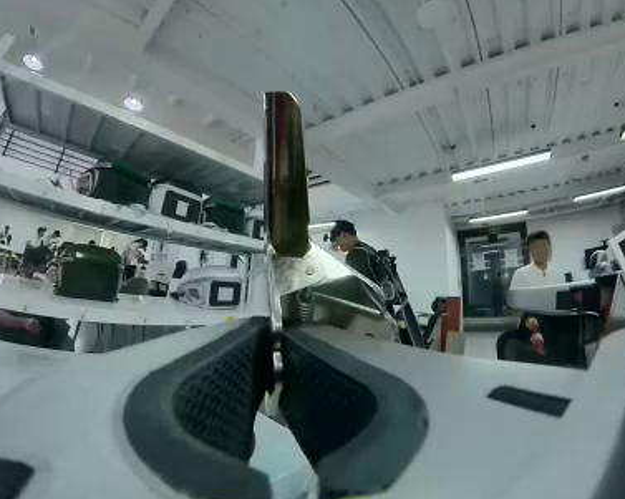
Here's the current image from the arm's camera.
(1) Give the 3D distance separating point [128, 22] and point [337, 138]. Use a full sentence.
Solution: The real-world distance between point [128, 22] and point [337, 138] is approximately 229 cm.
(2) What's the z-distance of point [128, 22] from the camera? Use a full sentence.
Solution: In this image, the depth of point [128, 22] is roughly 103 cm.
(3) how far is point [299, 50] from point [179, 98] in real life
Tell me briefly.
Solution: The distance separating point [179, 98] and point [299, 50] is roughly 106 cm.
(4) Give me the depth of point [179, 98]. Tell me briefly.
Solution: Point [179, 98] appears at a camera distance of 158 cm.
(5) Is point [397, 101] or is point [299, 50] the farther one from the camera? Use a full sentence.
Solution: Of point [397, 101] and point [299, 50], the one sitting further away is point [397, 101].
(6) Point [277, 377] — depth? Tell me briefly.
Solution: The camera sees point [277, 377] at a depth of 11 cm.
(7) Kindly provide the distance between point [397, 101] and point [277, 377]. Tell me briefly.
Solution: The distance of point [397, 101] from point [277, 377] is about 256 cm.
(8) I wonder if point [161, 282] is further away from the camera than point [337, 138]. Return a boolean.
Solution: True
